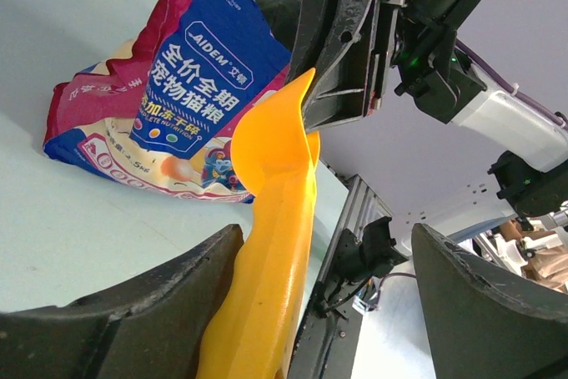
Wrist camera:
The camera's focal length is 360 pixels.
Looking at the image, how far left or right of the fingertips is the bag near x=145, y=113?
184 mm to the left

In this picture, the scoop is left of the gripper or right?
Left

Along the approach direction, how far must the gripper still advance to reach the bag?
200 mm

please estimate depth for the scoop
98 mm

